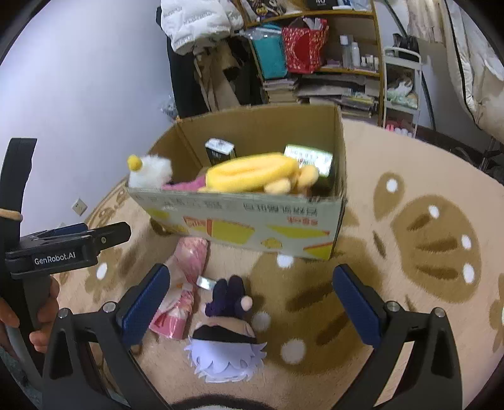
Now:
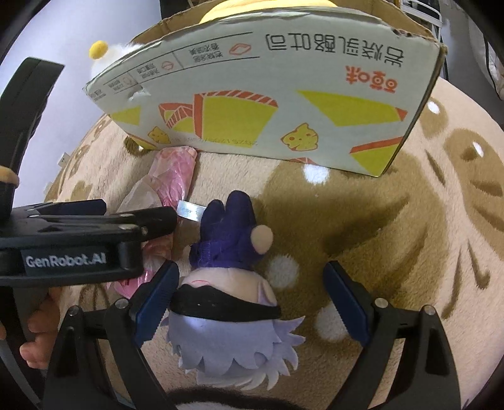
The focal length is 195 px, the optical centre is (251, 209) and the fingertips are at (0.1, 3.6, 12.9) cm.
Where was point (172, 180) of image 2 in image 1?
[193, 263]
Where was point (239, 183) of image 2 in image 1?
[236, 265]
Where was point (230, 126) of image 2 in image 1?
[229, 234]
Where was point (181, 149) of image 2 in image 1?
[197, 241]
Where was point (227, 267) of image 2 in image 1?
[227, 316]
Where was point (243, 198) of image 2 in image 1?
[238, 280]
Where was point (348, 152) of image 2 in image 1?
[302, 249]
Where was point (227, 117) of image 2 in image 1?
[227, 230]
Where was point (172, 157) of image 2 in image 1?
[191, 247]
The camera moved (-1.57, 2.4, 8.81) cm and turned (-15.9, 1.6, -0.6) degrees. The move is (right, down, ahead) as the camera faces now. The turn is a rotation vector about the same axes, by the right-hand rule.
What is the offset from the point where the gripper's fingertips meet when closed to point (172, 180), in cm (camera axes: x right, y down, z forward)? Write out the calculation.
Match in image 1: (193, 263)
Lens distortion: too large to triangulate
Depth by eye ≈ 14.3 cm
Right of the camera ≈ -6.1 cm
Down from the camera ≈ -2.3 cm
From the fingertips = (right, down, depth) - fingertips = (-6.1, -2.3, 14.3) - (0.1, 3.6, 12.9) = (-6.2, -5.9, 1.4) cm
Between the fingers? no
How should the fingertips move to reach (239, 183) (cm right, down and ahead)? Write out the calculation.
Match in image 1: (236, 265)
Lens distortion: too large to triangulate
Depth by eye ≈ 14.9 cm
Right of the camera = (x - centre x) * depth / focal length = (239 - 251) * 14.9 / 195 = -0.9 cm
Down from the camera = (y - centre y) * depth / focal length = (183 - 209) * 14.9 / 195 = -2.0 cm
From the fingertips = (right, down, depth) - fingertips = (-0.9, -2.0, 14.9) - (0.1, 3.6, 12.9) = (-1.0, -5.6, 2.0) cm
Between the fingers? no
